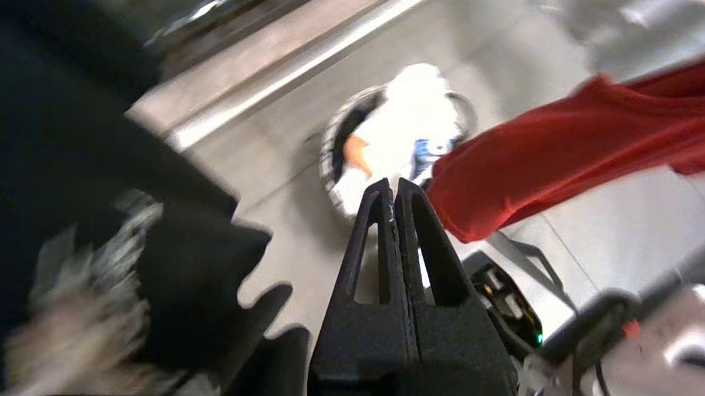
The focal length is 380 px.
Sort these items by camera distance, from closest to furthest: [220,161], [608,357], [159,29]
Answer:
1. [608,357]
2. [159,29]
3. [220,161]

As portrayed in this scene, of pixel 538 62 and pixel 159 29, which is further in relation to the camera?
pixel 538 62

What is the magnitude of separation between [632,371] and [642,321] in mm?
89

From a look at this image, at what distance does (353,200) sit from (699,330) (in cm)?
65.6

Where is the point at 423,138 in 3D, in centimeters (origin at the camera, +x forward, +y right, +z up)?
(93.7, 17.2, 14.5)

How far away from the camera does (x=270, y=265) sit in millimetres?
1196

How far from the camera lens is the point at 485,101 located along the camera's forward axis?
1.43 m

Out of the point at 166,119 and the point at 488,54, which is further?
the point at 488,54

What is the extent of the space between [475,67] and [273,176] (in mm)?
864

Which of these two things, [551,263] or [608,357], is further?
[551,263]

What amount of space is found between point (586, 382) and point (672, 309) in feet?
0.45

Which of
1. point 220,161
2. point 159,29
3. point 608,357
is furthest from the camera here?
point 220,161

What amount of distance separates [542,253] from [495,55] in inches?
30.28

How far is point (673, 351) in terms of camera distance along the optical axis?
0.39 meters

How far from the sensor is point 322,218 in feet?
4.09

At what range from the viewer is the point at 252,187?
1225 mm

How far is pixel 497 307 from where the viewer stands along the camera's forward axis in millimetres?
1078

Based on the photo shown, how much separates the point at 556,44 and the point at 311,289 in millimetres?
1339

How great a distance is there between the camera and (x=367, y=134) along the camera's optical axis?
0.95m

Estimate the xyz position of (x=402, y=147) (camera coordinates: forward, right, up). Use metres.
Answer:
(0.937, 0.122, 0.122)

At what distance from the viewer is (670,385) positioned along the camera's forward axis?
0.34 m

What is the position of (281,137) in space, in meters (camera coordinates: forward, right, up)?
(1.265, -0.235, 0.197)

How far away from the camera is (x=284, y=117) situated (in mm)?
1277
